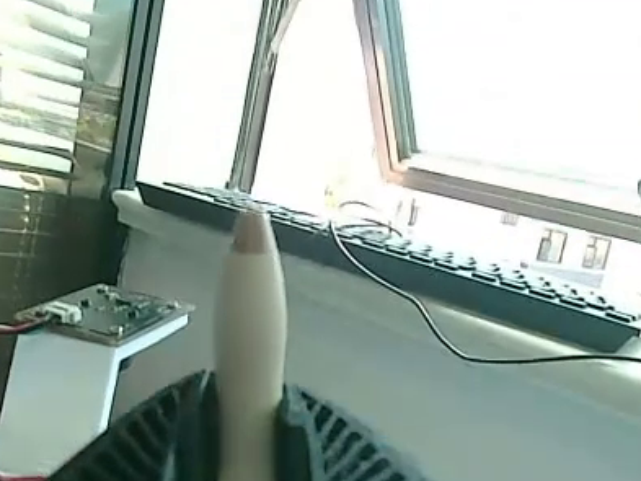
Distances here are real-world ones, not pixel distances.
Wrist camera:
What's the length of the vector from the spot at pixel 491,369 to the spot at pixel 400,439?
roughly 0.097 meters
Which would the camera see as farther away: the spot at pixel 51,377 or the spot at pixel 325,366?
the spot at pixel 325,366
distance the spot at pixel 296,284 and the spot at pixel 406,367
roughly 0.103 meters
